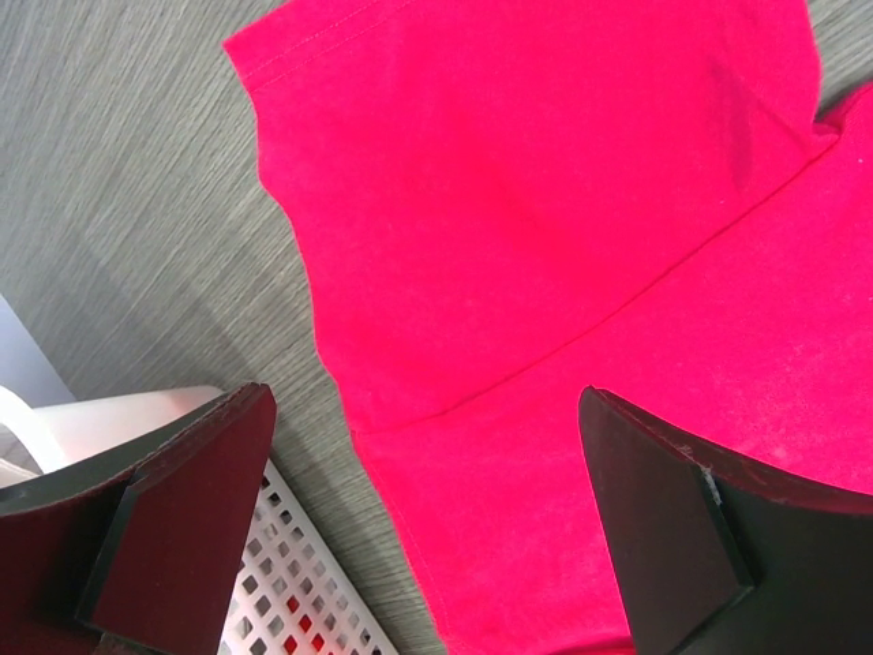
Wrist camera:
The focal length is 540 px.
How much space is there between your fingertips and the pink-red cloth at (543,201)? Answer: 8.3 cm
Compute the distance between the fingertips and the white basket at (295,603). Answer: 15.6 cm
